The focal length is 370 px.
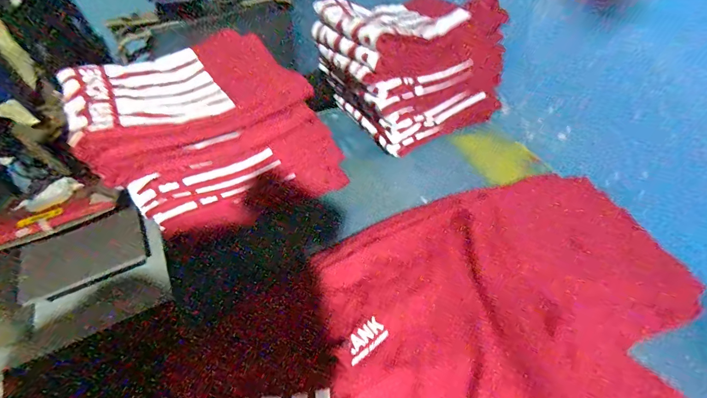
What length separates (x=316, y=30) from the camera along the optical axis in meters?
0.674

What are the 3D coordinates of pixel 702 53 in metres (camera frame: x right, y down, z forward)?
(0.505, -0.211, 0.542)

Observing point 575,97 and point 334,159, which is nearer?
point 334,159

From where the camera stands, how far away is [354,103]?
0.729m

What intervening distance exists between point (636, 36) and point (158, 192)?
2.512 feet

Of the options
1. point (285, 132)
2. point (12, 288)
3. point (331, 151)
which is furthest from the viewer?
point (12, 288)

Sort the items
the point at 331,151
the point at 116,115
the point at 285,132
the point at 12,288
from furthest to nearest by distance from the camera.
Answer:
1. the point at 12,288
2. the point at 331,151
3. the point at 285,132
4. the point at 116,115

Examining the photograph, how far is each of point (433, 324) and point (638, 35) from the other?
0.564m

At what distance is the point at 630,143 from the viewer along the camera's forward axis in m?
0.628

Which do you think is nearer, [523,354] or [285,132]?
[523,354]

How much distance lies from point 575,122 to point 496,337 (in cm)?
45.3

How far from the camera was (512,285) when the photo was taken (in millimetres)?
507

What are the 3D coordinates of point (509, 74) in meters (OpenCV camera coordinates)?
(0.314, -0.252, 0.745)

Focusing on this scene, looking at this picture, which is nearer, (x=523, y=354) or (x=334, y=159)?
(x=523, y=354)

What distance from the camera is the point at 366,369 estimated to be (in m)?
0.435

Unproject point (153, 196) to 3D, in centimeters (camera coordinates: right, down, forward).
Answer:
(-26.5, -0.3, 47.7)

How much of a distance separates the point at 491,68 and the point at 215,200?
560mm

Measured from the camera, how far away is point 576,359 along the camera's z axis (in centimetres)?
43.1

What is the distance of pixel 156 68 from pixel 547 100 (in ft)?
2.278

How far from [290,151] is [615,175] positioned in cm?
56.4

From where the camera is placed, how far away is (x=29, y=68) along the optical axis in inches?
36.96

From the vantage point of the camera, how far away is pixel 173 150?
454 millimetres

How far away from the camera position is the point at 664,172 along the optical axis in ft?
1.922
